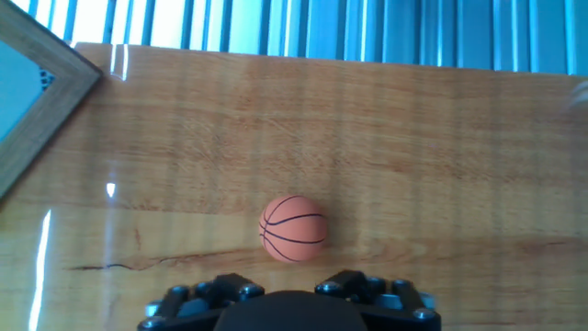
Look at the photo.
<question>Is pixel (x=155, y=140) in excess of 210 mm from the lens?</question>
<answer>Yes</answer>
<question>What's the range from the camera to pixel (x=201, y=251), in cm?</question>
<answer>39.6 cm</answer>
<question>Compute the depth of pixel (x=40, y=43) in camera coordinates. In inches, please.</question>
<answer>13.9 in</answer>
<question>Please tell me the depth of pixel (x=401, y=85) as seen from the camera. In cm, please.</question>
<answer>42.4 cm</answer>
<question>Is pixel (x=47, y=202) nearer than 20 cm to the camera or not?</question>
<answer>No</answer>
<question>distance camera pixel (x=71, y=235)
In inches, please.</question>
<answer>15.6 in</answer>
